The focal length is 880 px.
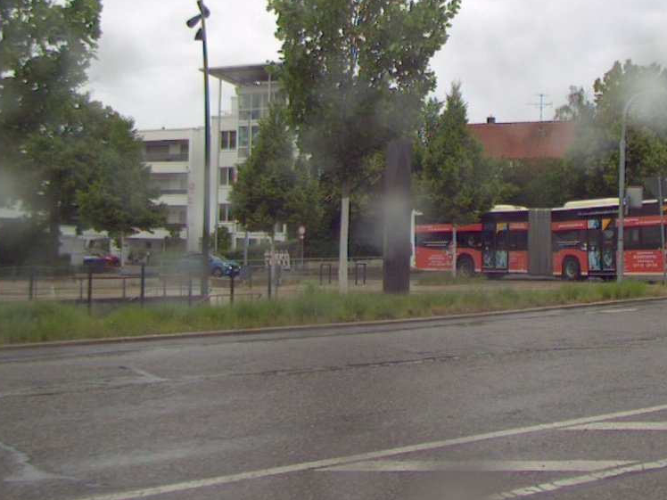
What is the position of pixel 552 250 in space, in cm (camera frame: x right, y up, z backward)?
(878, 1, -3486)

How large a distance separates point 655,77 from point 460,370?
1798 inches

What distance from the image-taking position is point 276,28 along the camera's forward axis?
15517 millimetres

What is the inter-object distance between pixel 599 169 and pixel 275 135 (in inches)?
795

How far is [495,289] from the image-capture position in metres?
16.8

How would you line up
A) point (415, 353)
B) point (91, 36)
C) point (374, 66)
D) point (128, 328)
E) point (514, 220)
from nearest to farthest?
point (415, 353) → point (128, 328) → point (91, 36) → point (374, 66) → point (514, 220)

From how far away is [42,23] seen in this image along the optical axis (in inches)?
507

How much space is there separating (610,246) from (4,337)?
25.5 metres

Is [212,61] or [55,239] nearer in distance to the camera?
[55,239]

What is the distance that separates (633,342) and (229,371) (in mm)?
5193

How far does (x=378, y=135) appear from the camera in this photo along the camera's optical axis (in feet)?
56.1

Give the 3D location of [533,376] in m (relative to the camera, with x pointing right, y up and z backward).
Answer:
(1.96, -1.19, -8.57)

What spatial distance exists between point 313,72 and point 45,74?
510 cm

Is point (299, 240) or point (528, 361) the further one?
point (299, 240)

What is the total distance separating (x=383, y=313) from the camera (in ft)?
47.3

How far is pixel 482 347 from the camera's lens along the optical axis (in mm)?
10619

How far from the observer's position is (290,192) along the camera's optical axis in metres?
37.5

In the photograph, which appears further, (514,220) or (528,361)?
(514,220)

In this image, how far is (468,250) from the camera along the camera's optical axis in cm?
3836

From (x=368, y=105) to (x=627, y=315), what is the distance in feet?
19.1

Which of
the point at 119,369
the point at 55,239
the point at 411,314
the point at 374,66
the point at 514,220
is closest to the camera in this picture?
the point at 119,369

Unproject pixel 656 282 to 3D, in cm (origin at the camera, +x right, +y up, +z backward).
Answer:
(788, -77, -2112)

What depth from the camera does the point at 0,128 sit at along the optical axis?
12.4 m
